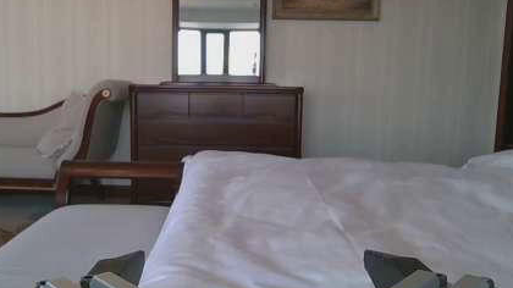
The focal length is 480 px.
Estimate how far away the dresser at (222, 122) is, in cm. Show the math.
Actual size ≈ 113.8 cm
Edge pixels: (131, 122), (301, 122)
Apparent size = 301 - 131 = 170 px
Depth = focal length × actual size / apparent size = 480 × 113.8 / 170 = 321.3 cm
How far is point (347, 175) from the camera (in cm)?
134.2
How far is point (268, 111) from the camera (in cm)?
322.3
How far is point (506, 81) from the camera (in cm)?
354.7
